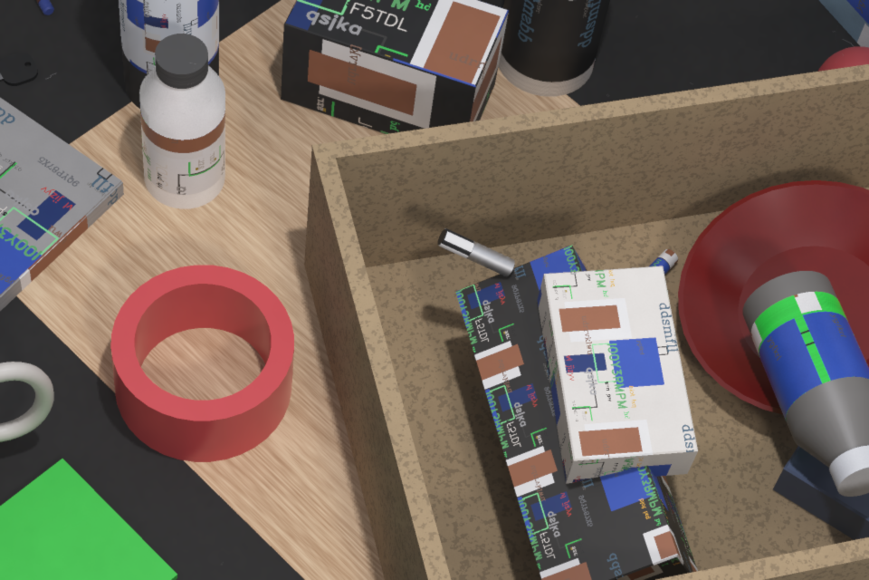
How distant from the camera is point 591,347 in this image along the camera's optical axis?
1036 millimetres

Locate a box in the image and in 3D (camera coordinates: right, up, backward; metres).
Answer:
(615,372), at (0.095, -0.043, -1.030)

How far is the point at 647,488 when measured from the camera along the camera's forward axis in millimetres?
1017

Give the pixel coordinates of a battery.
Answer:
(476, 252)

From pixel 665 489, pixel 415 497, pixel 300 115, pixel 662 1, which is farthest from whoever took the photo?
pixel 662 1

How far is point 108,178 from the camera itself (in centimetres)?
119.3

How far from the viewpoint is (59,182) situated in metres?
1.188

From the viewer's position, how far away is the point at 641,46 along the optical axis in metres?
1.307

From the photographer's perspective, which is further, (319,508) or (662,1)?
(662,1)

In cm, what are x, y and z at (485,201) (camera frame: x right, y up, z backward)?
(3.0, 5.2, -116.0)

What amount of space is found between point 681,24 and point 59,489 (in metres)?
0.525

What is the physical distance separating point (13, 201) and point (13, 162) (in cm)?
2.9

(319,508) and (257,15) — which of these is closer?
(319,508)

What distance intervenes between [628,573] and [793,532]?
0.515ft

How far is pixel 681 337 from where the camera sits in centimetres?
118.2

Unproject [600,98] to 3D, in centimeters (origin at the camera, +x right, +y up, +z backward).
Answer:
(10.8, 12.4, -128.0)

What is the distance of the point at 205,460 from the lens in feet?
3.641

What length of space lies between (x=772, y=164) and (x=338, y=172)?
28.8cm

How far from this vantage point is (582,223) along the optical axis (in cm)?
120.7
